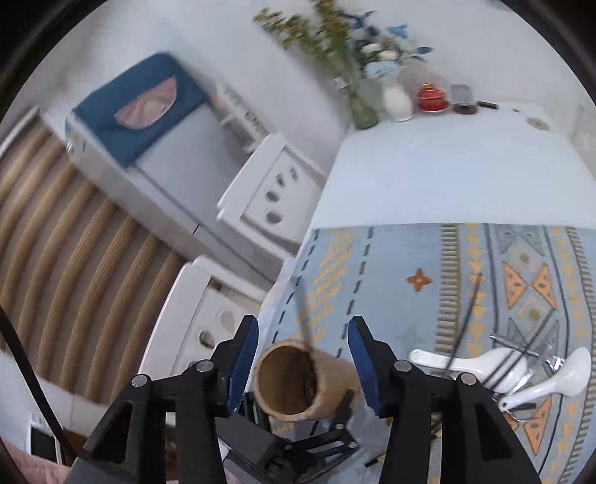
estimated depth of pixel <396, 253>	38 centimeters
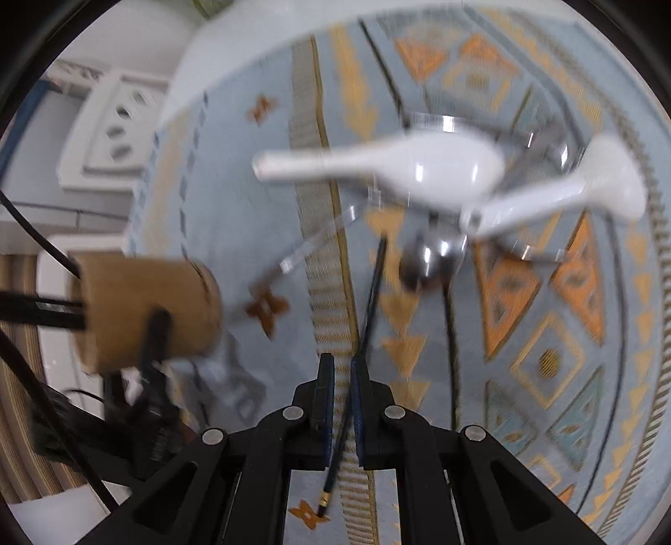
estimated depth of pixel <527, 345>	12 centimeters
